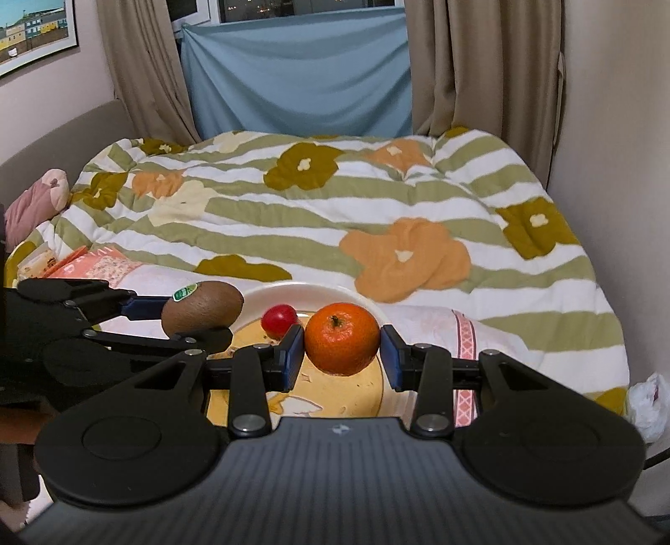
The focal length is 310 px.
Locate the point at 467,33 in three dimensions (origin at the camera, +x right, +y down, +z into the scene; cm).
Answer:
(43.7, -76.9, 79.5)

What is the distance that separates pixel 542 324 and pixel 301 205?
632 mm

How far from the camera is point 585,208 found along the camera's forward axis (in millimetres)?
827

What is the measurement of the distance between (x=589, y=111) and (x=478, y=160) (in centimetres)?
48.0

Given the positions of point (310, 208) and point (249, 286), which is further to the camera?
point (310, 208)

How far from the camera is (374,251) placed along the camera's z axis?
26.01 inches

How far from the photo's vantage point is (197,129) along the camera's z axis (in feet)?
4.86

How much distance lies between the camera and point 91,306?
6.02 inches

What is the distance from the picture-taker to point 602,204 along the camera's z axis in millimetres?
714

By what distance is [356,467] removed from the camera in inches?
1.79

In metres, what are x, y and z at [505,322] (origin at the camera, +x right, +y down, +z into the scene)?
(0.287, 0.109, 0.479)

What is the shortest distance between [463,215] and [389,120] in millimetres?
843

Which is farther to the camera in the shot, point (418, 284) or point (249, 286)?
point (418, 284)

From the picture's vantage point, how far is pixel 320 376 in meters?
0.26

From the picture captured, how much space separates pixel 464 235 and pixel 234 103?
1.34m

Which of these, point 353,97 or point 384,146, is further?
point 353,97

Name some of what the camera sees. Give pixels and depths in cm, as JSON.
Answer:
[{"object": "tomato", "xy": [279, 320], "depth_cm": 28.1}, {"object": "green-striped flowered quilt", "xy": [335, 201], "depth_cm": 79.1}, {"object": "plate", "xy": [268, 293], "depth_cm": 30.5}, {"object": "orange mandarin", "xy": [341, 337], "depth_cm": 12.4}, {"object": "kiwi", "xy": [202, 308], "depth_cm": 19.5}]

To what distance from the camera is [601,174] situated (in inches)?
27.66
